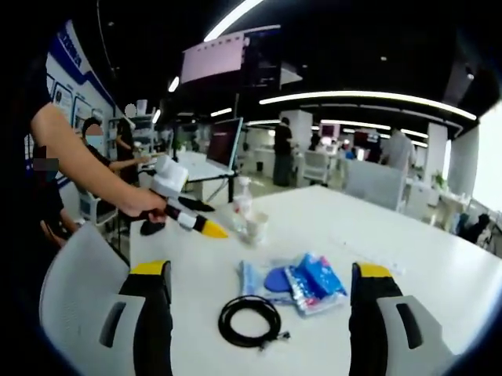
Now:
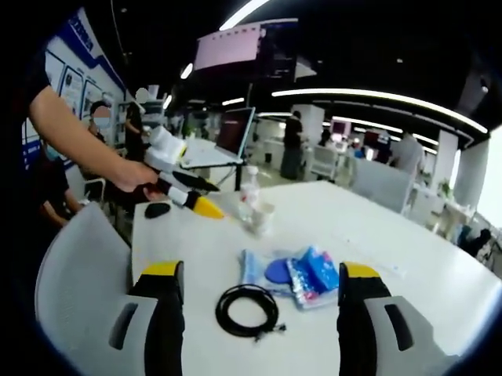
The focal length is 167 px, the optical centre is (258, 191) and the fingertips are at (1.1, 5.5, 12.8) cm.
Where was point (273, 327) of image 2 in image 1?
[276, 335]
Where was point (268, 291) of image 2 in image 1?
[269, 300]
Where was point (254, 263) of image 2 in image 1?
[252, 274]
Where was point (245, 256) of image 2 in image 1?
[243, 267]
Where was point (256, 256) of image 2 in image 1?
[253, 267]
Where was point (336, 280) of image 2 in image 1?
[337, 284]
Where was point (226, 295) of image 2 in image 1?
[227, 308]
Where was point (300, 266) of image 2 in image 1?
[298, 273]
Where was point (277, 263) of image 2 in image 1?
[275, 272]
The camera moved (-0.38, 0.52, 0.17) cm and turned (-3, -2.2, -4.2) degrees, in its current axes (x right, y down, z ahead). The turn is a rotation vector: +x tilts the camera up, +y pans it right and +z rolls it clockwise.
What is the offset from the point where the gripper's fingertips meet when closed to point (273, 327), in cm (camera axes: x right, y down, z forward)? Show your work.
Same point in image 1: (276, 335)
Lens distortion: too large to triangulate
Depth ≈ 20.4 cm
Right of the camera ≈ 2.4 cm
Down from the camera ≈ 22.3 cm
From the fingertips = (right, down, depth) - fingertips = (2.4, 22.3, 20.4) - (1.1, 5.5, 12.8) = (1.3, 16.8, 7.6) cm
Between the fingers? no
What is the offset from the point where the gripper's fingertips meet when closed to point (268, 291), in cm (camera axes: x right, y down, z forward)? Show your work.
Same point in image 1: (269, 300)
Lens distortion: too large to triangulate
Depth ≈ 27.4 cm
Right of the camera ≈ 2.0 cm
Down from the camera ≈ 18.9 cm
From the fingertips = (right, down, depth) - fingertips = (2.0, 18.9, 27.4) - (1.1, 5.5, 12.8) = (0.9, 13.4, 14.6) cm
Between the fingers? no
